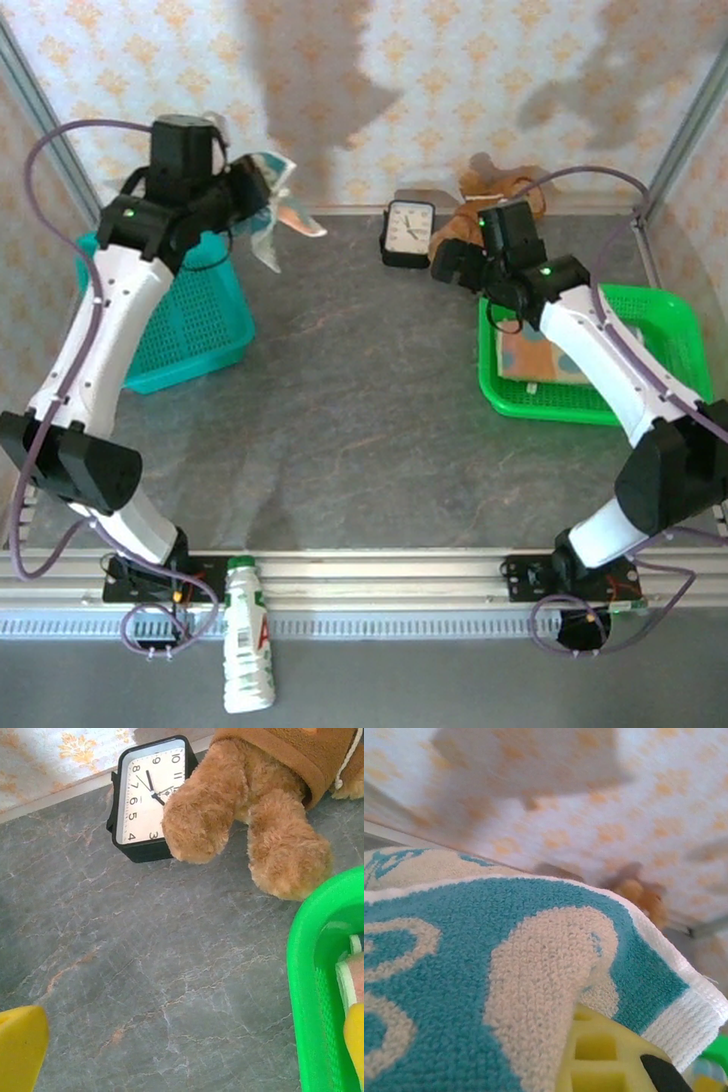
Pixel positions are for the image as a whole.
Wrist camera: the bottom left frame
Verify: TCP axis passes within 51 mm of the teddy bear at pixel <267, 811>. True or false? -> False
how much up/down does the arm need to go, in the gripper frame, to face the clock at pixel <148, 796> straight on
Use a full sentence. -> According to the wrist camera, the clock at pixel <148, 796> sits relative to the claw's center line at 36 mm up.
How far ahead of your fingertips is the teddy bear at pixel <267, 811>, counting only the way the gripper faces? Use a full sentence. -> Measured along the approach axis, the fingertips are short of the teddy bear at pixel <267, 811> by 198 mm.
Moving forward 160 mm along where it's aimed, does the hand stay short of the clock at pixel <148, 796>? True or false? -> True
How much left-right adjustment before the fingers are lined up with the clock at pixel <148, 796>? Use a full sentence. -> The TCP must translate sideways to align with the clock at pixel <148, 796>, by 58 mm to the left.
